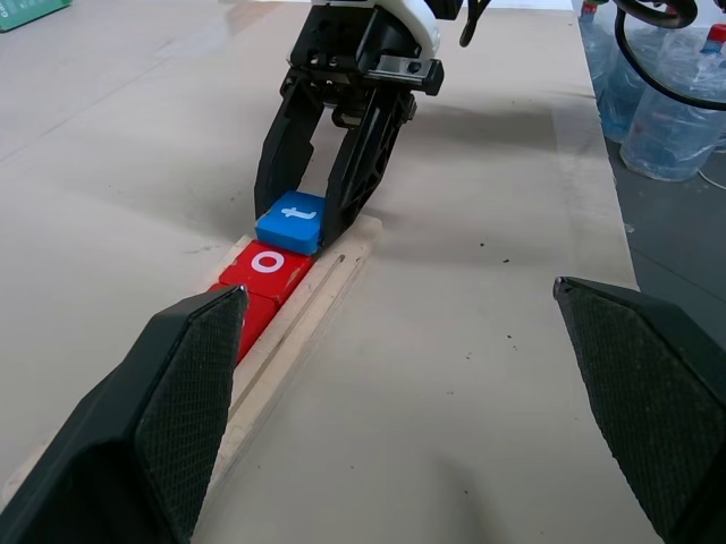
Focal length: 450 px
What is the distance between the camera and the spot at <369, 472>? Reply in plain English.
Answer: Depth: 13.8 centimeters.
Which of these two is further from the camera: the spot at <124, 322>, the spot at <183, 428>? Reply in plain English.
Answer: Looks like the spot at <124, 322>.
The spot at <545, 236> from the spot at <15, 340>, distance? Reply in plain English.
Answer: roughly 23.9 centimeters
